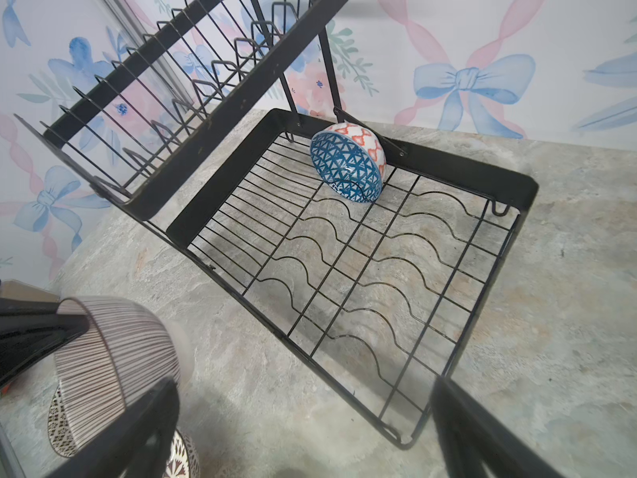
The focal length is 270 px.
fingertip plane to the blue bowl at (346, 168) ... 13 in
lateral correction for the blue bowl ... Right
